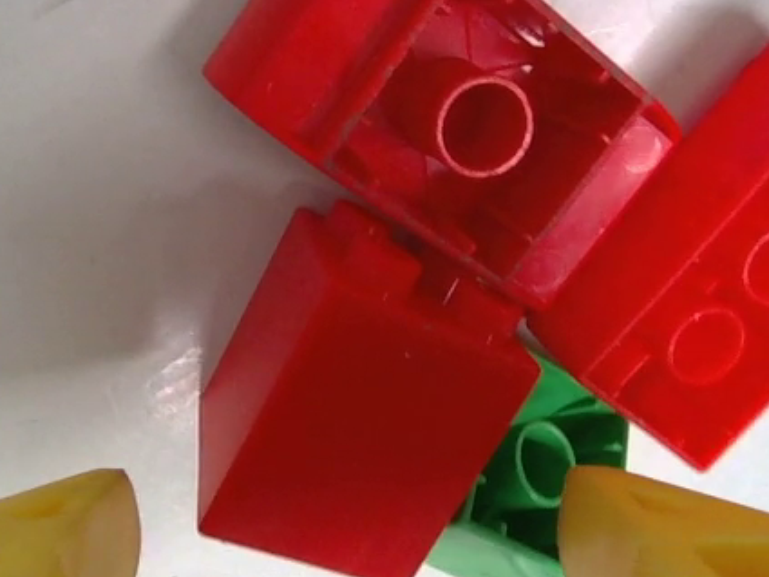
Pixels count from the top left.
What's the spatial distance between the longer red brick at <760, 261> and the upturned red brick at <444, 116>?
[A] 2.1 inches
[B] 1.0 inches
A
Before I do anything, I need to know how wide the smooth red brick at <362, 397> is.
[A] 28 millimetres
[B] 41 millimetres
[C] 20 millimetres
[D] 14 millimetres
B
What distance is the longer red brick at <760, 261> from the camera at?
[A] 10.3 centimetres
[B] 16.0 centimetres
A
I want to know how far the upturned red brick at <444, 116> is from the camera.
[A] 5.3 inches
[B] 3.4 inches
B
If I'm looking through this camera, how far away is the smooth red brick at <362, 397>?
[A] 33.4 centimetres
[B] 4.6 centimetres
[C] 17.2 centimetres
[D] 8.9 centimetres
D
